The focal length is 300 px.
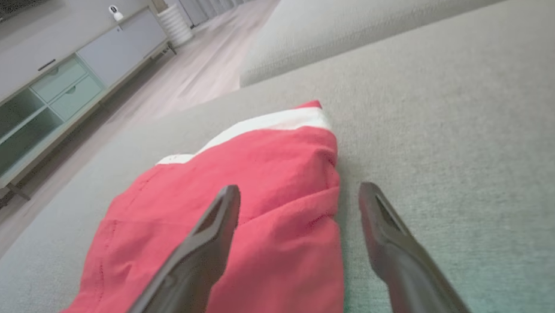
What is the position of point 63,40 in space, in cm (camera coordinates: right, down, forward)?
(-174.5, -94.7, 251.0)

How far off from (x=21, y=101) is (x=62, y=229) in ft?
6.83

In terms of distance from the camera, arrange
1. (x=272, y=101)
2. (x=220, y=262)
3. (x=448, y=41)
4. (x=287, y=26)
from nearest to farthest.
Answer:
(x=220, y=262)
(x=448, y=41)
(x=272, y=101)
(x=287, y=26)

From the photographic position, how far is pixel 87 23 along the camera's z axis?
2722 millimetres

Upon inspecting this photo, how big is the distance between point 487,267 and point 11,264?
495 mm

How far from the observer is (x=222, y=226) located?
0.09 metres

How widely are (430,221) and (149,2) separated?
381.8 centimetres

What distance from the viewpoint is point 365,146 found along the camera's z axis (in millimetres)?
208

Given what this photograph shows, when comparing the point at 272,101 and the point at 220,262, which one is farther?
the point at 272,101

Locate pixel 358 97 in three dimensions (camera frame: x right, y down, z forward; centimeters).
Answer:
(7.2, -5.2, 26.1)

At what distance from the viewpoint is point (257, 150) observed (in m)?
0.18

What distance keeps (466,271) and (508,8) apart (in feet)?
0.94

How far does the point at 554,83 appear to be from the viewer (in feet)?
0.56

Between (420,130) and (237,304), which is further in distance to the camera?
(420,130)

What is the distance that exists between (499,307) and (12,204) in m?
2.47

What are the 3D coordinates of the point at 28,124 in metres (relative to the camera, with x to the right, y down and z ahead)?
(-1.560, -0.200, 1.910)

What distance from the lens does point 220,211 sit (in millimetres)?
94

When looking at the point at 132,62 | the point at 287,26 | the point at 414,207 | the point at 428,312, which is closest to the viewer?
the point at 428,312

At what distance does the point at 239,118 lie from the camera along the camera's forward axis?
34.6 cm

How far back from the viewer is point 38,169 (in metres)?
2.11

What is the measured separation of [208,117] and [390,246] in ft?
1.16

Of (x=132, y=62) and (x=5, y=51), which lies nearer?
(x=5, y=51)

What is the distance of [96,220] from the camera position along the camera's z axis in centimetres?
32.7
